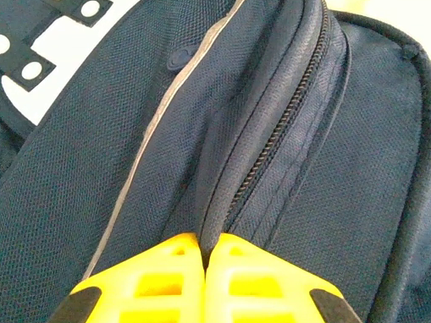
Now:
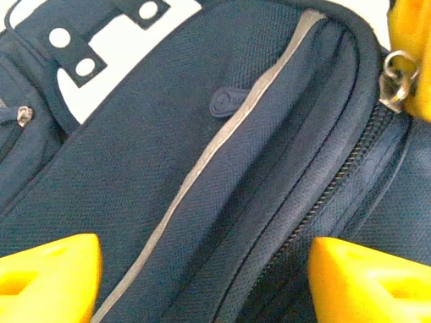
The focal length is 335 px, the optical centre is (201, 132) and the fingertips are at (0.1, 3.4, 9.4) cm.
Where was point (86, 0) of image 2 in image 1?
[20, 6]
